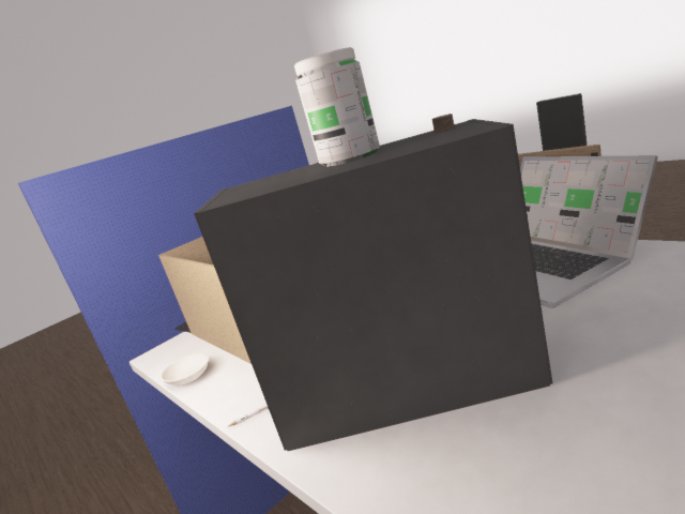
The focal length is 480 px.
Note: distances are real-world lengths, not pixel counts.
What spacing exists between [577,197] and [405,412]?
2.205ft

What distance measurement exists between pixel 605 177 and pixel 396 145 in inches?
22.76

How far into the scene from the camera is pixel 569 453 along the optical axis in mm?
563

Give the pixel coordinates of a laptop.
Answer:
(583, 217)

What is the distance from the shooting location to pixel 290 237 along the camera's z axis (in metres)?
0.598

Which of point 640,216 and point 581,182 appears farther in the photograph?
point 581,182

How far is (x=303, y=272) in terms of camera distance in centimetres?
61.3

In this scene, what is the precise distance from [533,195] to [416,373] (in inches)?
27.33

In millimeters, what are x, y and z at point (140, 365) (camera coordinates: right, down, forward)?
(-473, 255, 1121)

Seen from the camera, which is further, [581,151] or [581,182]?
[581,151]

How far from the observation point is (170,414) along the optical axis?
4.928ft

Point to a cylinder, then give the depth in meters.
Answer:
(443, 123), 0.668 meters

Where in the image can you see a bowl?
(185, 369)

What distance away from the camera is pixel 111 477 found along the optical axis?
2.215m

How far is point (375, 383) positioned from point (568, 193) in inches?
27.55

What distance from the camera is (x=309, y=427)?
68.8 centimetres

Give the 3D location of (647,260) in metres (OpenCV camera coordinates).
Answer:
(0.599, 0.007, 0.940)

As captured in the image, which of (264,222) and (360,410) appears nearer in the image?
(264,222)

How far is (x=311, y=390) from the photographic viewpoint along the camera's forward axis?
0.669 meters

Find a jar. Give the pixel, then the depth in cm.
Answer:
(337, 107), 61.6 cm

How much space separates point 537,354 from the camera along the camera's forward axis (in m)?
0.663
